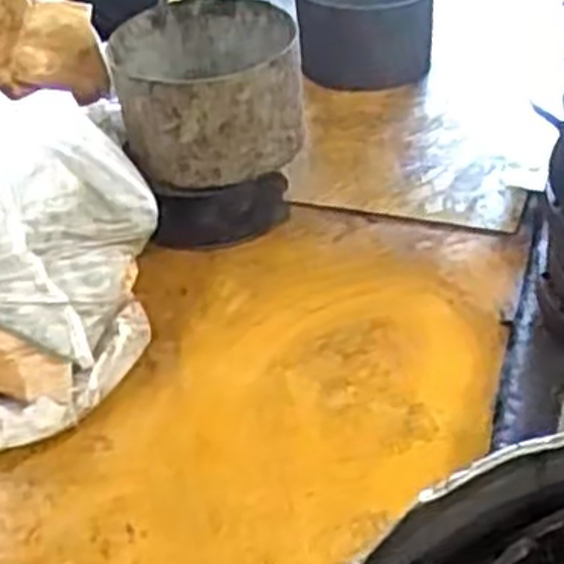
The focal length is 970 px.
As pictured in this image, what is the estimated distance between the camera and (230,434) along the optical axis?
116.5cm

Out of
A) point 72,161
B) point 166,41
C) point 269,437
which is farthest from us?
point 166,41

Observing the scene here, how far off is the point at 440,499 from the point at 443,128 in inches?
48.39

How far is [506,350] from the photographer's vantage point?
1260 mm

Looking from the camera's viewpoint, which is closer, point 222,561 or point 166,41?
point 222,561

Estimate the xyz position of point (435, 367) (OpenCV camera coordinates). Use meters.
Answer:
(0.197, 0.108, 1.257)

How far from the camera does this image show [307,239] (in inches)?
59.29

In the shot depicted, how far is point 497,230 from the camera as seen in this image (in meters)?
1.481

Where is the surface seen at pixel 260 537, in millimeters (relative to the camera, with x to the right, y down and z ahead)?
(-22, 275, 1111)

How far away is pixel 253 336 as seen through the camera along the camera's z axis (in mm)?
1352

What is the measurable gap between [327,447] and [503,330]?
0.296m

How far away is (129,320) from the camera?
1.305 meters

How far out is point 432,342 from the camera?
130.1 centimetres

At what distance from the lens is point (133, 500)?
45.09 inches

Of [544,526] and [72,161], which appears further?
[72,161]

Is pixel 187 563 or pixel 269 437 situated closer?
pixel 187 563

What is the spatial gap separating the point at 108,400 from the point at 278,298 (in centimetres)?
29.1

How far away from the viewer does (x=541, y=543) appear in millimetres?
599

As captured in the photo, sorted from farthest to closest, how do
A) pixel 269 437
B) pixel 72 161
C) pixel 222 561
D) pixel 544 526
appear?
pixel 72 161, pixel 269 437, pixel 222 561, pixel 544 526

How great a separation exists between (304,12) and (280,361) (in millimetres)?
736

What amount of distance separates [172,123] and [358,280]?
1.156 ft

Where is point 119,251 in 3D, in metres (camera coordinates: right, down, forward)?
(-0.222, -0.044, 1.354)

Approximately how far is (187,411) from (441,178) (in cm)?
61.1
